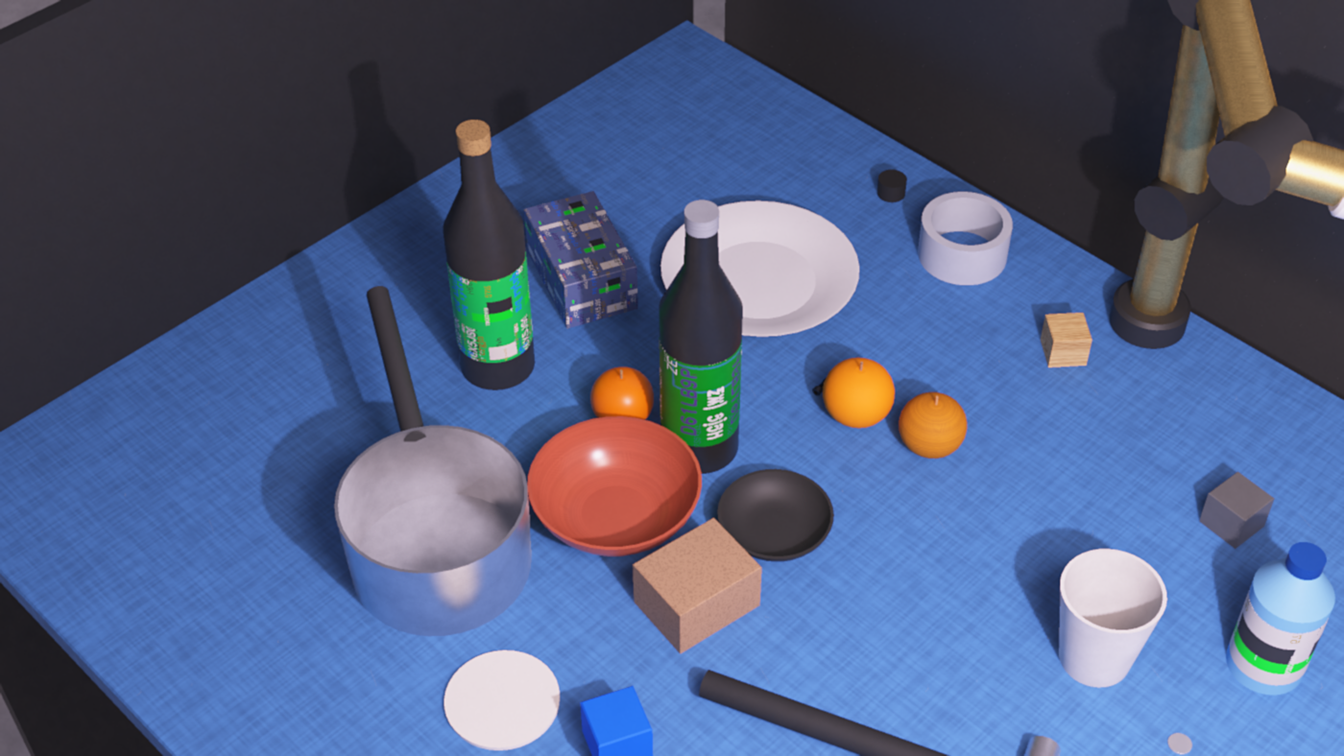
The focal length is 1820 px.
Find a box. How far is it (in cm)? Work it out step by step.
Position in the image: (581, 259)
Endpoints: (553, 202), (610, 316)
Size in the image = √((610 - 553)² + (316 - 202)²) = 127 px
Physical size ≈ 14.1 cm
Depth = focal length × physical size / size in the image = 1820 × 14.1 / 127 = 202.1 cm
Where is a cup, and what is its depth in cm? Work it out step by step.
Position in the image: (1110, 604)
Endpoints: (1111, 685), (1114, 550)
Size in the image = √((1114 - 1111)² + (685 - 550)²) = 135 px
Physical size ≈ 11.7 cm
Depth = focal length × physical size / size in the image = 1820 × 11.7 / 135 = 157.7 cm
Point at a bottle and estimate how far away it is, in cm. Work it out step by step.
Position in the image: (702, 346)
Endpoints: (660, 337), (741, 337)
Size in the image = 741 - 660 = 81 px
Physical size ≈ 7.3 cm
Depth = focal length × physical size / size in the image = 1820 × 7.3 / 81 = 164.0 cm
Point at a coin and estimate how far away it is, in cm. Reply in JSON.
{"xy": [1180, 744], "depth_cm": 153.6}
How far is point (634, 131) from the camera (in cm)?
210.7
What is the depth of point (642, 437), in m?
1.735
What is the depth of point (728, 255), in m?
1.955
